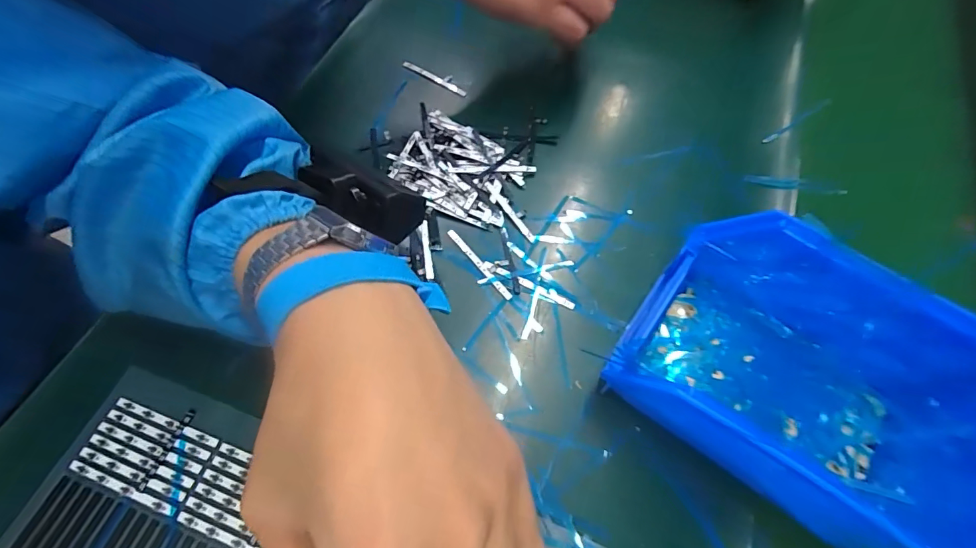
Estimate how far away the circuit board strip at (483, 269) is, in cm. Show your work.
Edges: (448, 230), (510, 300)
Real size ≈ 5.8 cm
Size in the image = √((510 - 448)² + (300 - 230)²) = 94 px
Focal length ≈ 440 px
Distance = focal length × real size / size in the image = 440 × 5.8 / 94 = 27.1 cm
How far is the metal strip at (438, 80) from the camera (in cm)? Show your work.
Edges: (404, 61), (467, 93)
Real size ≈ 5.5 cm
Size in the image = √((467 - 404)² + (93 - 61)²) = 71 px
Distance = focal length × real size / size in the image = 440 × 5.5 / 71 = 34.1 cm
